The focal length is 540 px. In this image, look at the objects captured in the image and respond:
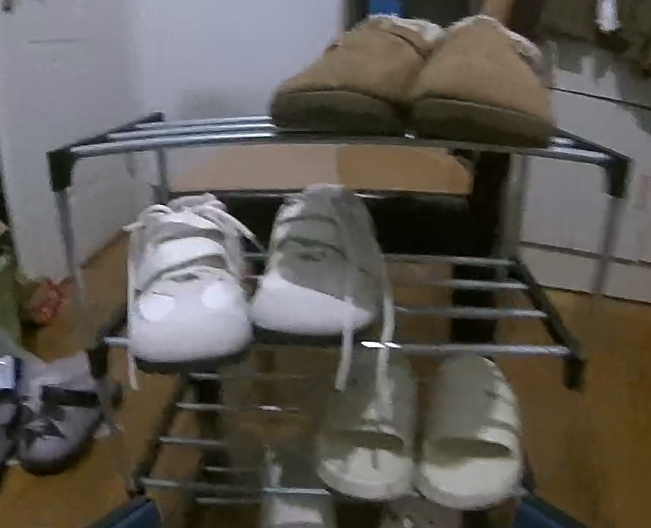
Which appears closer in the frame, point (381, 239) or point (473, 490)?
point (473, 490)

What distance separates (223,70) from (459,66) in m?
1.744

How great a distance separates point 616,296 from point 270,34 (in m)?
1.436

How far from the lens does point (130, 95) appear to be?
6.422 ft

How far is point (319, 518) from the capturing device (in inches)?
25.40

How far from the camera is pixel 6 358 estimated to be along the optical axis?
37.45 inches

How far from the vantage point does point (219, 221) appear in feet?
1.709

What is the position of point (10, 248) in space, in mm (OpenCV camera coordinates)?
(-679, -63, 1062)

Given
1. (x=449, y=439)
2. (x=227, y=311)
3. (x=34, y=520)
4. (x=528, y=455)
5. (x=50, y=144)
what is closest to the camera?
(x=227, y=311)

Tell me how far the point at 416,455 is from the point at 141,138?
440 mm

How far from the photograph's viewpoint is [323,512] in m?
0.655

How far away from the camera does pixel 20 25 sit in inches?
49.50

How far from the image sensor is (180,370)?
42.4 cm

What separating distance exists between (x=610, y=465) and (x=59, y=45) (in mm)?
1787

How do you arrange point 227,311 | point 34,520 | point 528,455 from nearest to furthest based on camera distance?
point 227,311
point 34,520
point 528,455

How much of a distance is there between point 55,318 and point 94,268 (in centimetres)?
36.3

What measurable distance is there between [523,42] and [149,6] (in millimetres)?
1853

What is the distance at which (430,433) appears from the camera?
0.579 metres

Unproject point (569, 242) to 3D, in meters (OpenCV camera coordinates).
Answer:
(0.691, -0.086, 1.470)

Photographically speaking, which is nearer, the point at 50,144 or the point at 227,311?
the point at 227,311

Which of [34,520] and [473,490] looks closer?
[473,490]

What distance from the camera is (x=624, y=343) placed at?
4.144ft

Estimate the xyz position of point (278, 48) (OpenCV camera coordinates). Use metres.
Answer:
(-0.166, -0.777, 1.862)
